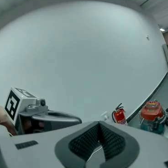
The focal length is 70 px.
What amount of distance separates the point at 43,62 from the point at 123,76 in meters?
1.005

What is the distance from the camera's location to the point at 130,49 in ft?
2.951

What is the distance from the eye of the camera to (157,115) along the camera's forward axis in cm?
34.9

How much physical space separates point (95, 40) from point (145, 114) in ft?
3.309

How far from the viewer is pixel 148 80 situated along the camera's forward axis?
0.996 metres

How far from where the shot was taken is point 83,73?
2.512 feet

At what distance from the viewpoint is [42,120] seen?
11.3 centimetres

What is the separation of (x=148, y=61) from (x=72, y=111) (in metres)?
1.641

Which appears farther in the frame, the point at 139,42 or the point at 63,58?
the point at 139,42

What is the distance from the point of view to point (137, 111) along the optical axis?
3.007 ft

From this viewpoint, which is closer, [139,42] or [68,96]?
[68,96]

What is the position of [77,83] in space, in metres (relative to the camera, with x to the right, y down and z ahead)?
(-0.072, -0.008, 0.754)

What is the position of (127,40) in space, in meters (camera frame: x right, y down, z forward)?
(0.675, -0.745, 0.886)

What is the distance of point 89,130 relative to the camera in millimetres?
79

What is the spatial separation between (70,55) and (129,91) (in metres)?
0.948

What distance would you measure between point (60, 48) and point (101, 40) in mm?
520

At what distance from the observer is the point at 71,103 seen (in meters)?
0.743

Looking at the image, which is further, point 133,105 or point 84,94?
point 133,105

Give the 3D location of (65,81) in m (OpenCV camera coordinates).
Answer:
(-0.196, -0.022, 0.734)

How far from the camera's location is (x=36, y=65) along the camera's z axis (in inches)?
26.66

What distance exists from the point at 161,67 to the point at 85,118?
231.3 cm

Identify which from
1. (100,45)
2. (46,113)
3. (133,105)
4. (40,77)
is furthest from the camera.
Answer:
(133,105)

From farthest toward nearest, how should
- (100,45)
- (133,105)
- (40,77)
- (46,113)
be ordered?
(133,105), (100,45), (40,77), (46,113)
